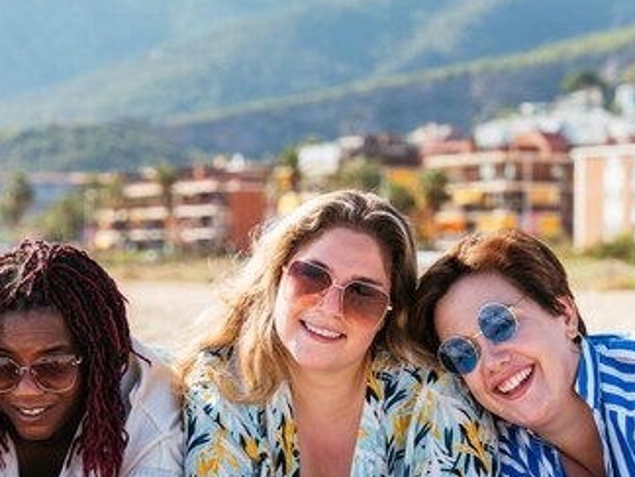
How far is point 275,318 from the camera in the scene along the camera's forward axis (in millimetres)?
3843

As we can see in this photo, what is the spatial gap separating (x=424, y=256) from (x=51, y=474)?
1.45 metres

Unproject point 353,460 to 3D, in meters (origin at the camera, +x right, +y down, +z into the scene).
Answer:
(0.10, 0.63, 3.81)

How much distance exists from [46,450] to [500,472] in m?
1.31

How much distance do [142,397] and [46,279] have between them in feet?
1.55

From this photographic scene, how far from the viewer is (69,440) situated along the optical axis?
12.7 ft

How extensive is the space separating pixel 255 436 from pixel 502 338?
0.78 meters

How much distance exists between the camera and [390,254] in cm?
391

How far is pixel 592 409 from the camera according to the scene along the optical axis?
351cm

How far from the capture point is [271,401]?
3.85 m

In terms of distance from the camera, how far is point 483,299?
3.66 metres

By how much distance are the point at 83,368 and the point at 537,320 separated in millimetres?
1256

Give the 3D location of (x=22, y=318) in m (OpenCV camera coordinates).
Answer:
(-0.80, 0.22, 3.60)

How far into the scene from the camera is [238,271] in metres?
4.19

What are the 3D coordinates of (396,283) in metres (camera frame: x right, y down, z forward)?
(0.23, 0.13, 3.90)

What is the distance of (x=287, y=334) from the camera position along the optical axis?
3779 millimetres

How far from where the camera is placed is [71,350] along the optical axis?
3.65 meters

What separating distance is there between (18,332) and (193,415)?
59cm
